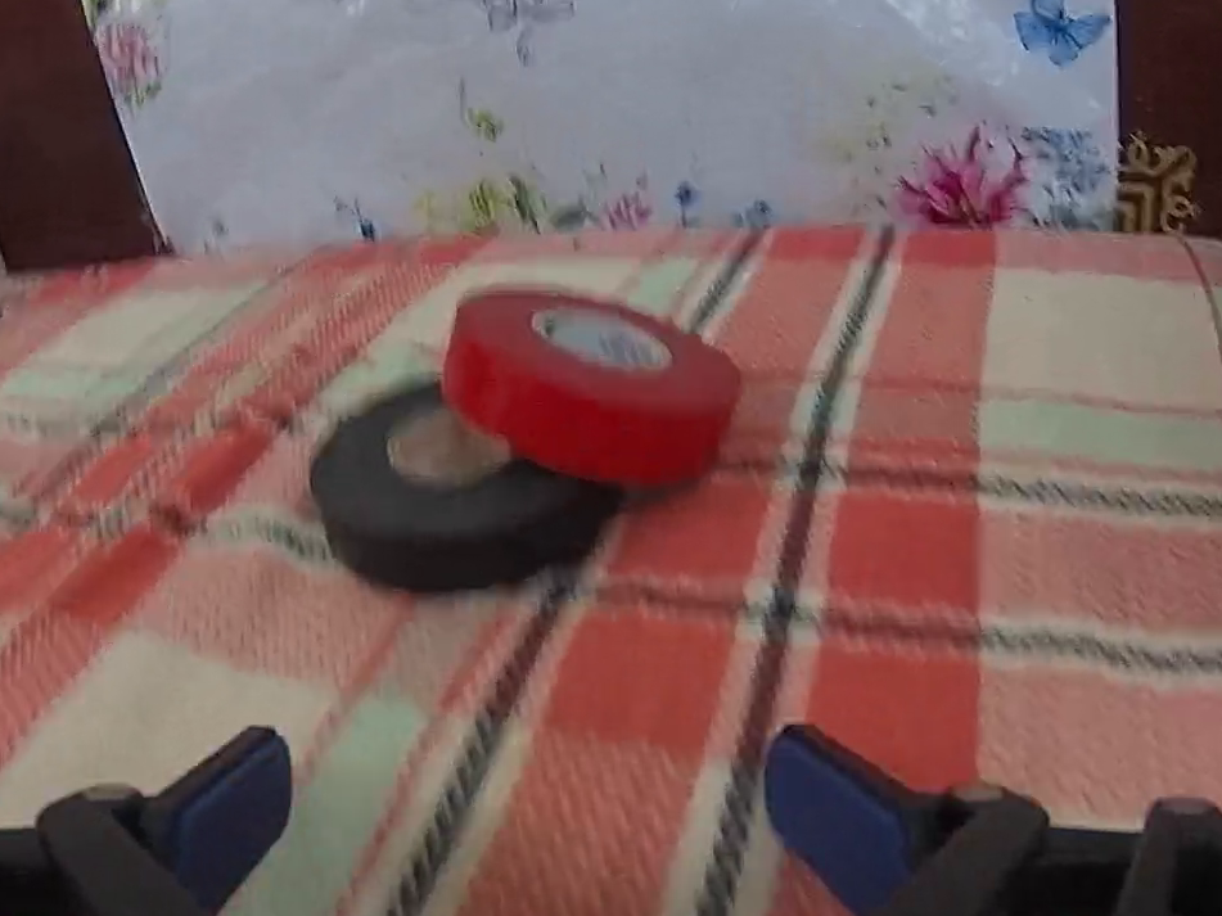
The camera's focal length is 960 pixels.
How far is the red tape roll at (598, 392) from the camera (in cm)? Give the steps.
Physical size ≈ 6.5 cm
Edge pixels: (451, 338), (723, 437)
Apparent size = √((723 - 451)² + (437 - 338)²) = 289 px
Distance from the camera = focal length × physical size / apparent size = 960 × 6.5 / 289 = 21.6 cm
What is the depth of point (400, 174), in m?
0.411
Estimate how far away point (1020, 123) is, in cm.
30.4
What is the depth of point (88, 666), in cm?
21.4
